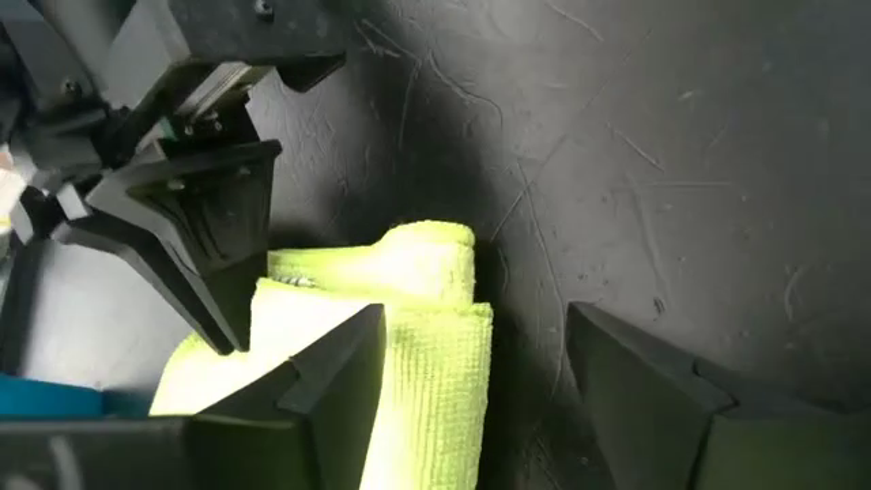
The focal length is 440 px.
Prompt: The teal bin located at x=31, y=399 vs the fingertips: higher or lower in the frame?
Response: Lower

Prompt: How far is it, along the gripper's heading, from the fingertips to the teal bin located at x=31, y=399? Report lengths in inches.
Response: Approx. 3.7 in

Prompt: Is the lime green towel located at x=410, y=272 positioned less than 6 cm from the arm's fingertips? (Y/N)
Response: Y

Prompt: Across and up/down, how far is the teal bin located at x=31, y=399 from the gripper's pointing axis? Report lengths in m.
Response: Left 0.227 m, then down 0.099 m

